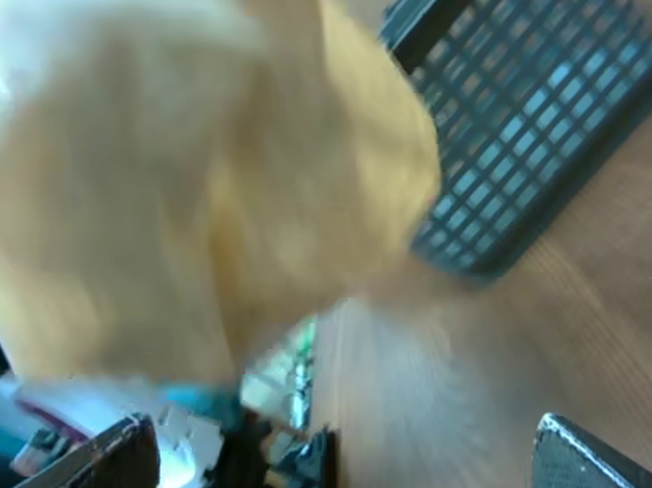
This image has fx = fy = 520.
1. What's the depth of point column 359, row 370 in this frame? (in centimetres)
71.3
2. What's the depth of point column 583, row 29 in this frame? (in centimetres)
52.5
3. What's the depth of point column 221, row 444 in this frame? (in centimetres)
50.3
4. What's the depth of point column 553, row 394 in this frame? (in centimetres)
42.4
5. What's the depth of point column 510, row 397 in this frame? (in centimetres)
45.9
